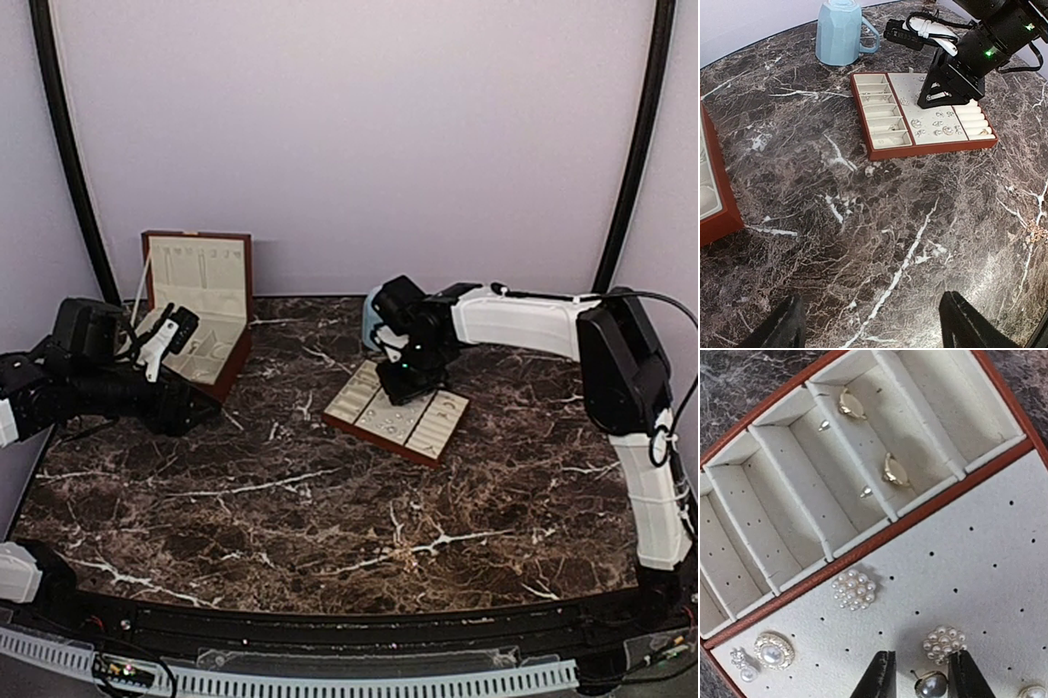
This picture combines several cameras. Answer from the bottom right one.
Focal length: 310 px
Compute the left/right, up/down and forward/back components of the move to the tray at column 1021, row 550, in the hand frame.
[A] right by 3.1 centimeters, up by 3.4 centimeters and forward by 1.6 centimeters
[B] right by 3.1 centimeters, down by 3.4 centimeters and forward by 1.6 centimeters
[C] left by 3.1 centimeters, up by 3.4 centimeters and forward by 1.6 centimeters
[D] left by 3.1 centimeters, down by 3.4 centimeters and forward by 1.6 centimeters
A
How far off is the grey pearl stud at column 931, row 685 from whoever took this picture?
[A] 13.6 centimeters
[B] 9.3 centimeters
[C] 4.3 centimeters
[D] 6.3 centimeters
B
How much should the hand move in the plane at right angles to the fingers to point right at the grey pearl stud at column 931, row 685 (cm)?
Right by 0.3 centimeters and down by 0.7 centimeters
